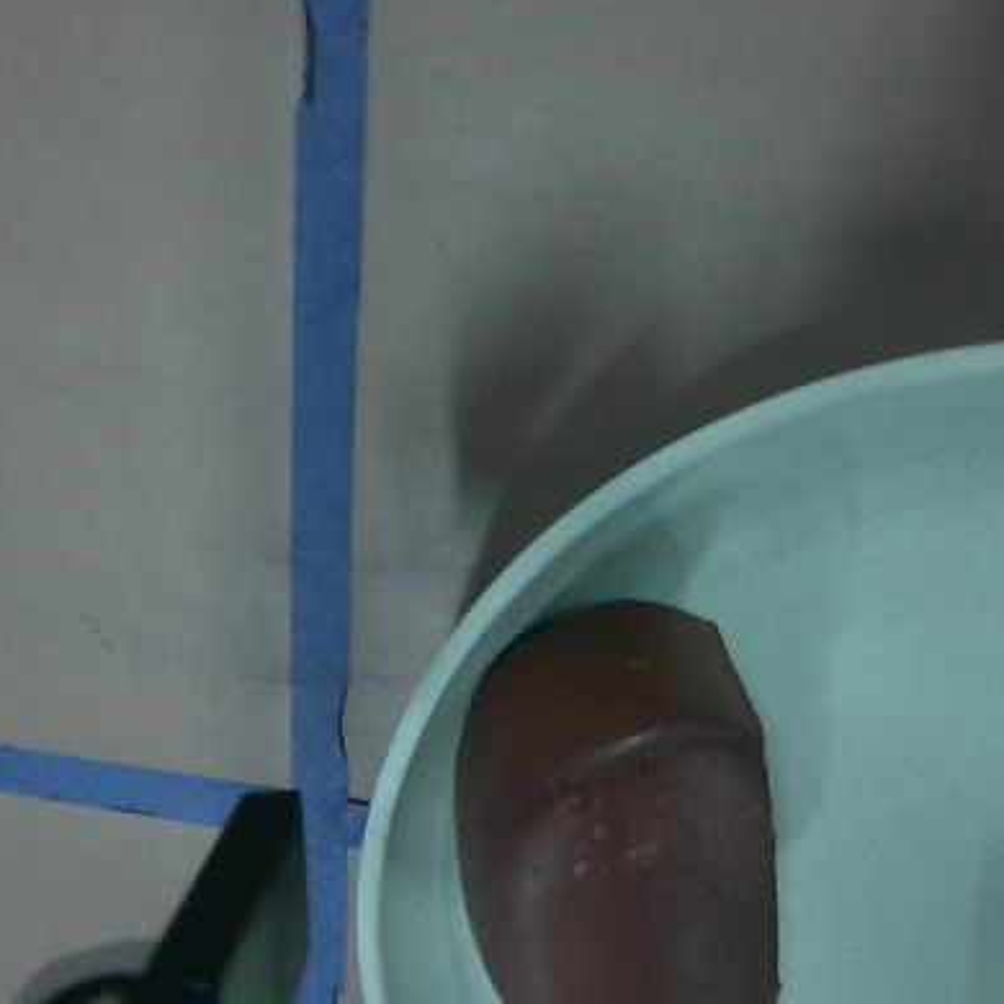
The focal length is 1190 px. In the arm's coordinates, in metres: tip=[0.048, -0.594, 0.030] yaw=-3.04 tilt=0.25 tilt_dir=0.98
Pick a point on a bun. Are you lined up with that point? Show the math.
Bun: pixel (619, 789)
Where the gripper would land: (652, 817)
Offset right in the image: about -0.003 m
Offset up in the image: about 0.013 m
Image right, in the arm's axes = (cos(yaw), sin(yaw)) = (cos(-3.04), sin(-3.04)) = (-0.995, -0.101)
Image up, in the arm's axes = (-sin(yaw), cos(yaw)) = (0.101, -0.995)
Move = offset right * image right + offset up * image up = -0.003 * (-0.995, -0.101) + 0.013 * (0.101, -0.995) = (0.004, -0.013) m
Goal = tip + move = (0.048, -0.594) + (0.004, -0.013) = (0.052, -0.607) m
Distance to move = sqrt(0.004^2 + (-0.013)^2) = 0.014 m
Lined up (within 0.02 m)? 0.014 < 0.02, so yes
